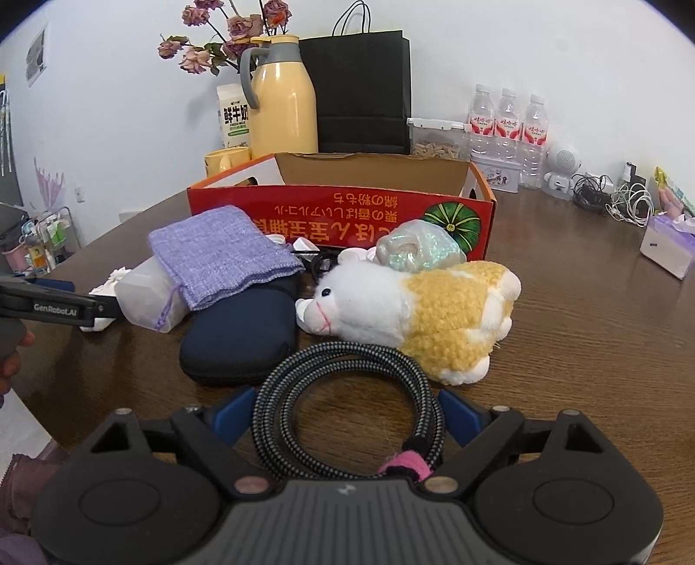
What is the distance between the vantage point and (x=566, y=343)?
0.692 feet

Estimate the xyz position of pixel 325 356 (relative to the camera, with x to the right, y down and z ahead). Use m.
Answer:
(-0.012, 0.021, 0.164)

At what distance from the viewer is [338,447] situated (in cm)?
15.6

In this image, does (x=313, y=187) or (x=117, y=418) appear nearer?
(x=117, y=418)

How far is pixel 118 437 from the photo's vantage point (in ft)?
0.229

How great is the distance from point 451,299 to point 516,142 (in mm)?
644

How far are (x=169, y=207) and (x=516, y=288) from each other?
605 millimetres

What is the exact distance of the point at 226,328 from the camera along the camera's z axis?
19.1cm

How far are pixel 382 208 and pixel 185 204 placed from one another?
0.434m

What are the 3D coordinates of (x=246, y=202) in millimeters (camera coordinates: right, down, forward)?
(-107, -116, 313)

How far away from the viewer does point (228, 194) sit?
311 millimetres

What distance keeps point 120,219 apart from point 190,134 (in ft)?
2.080

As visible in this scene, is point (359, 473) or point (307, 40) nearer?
point (359, 473)

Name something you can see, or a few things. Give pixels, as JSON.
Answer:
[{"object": "coiled braided cable", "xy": [348, 409]}]

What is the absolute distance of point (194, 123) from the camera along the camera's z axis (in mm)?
820

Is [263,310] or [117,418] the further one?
[263,310]

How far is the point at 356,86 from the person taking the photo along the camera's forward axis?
0.564m

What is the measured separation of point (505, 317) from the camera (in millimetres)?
168
